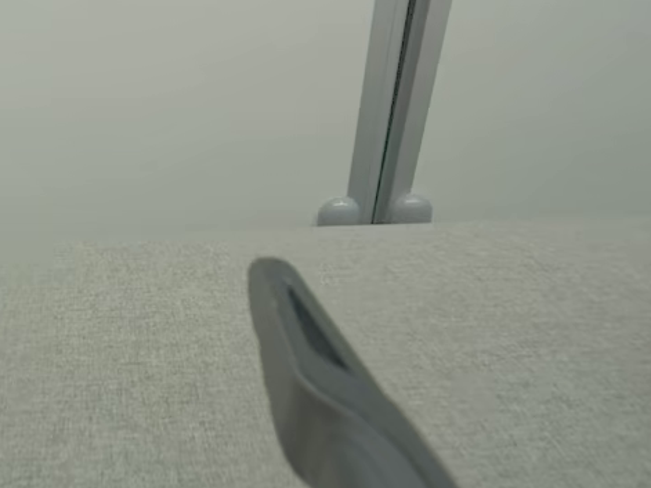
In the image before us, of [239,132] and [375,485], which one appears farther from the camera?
[239,132]

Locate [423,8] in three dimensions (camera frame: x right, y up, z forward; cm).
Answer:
(8.1, 20.1, 61.7)

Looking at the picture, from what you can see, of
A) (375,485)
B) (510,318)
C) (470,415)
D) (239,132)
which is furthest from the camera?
(239,132)

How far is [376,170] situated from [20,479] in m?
0.532

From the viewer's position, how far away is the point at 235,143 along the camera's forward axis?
2.028 ft

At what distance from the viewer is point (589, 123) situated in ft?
2.336

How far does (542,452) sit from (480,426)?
18 millimetres

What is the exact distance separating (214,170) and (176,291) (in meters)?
0.349

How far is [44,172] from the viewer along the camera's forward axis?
0.579m

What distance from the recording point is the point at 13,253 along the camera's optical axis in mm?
310

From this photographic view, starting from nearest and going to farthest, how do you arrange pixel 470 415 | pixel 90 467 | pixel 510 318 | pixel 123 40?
pixel 90 467, pixel 470 415, pixel 510 318, pixel 123 40

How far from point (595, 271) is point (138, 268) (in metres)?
0.205

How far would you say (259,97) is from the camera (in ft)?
1.978

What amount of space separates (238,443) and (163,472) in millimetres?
26

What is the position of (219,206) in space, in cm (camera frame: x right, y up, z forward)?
(-10.0, 3.5, 64.6)

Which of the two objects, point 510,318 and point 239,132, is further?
point 239,132

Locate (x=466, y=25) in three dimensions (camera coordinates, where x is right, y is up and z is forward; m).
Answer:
(0.117, 0.188, 0.630)

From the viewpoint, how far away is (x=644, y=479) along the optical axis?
8.83 inches

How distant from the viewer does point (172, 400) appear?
0.225 m

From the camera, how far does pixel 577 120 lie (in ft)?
2.320

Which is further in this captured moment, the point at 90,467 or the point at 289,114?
the point at 289,114

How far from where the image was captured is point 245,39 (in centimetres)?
57.4

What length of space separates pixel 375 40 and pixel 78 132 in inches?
10.62
